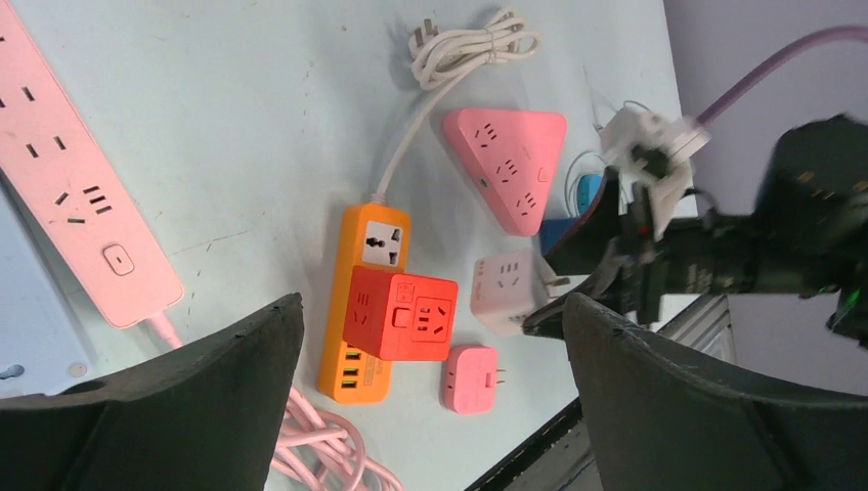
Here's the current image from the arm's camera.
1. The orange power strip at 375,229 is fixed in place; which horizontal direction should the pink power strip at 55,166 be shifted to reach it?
Right.
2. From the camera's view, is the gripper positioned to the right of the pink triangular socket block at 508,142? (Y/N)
N.
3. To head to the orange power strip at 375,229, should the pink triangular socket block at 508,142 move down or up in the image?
Down.
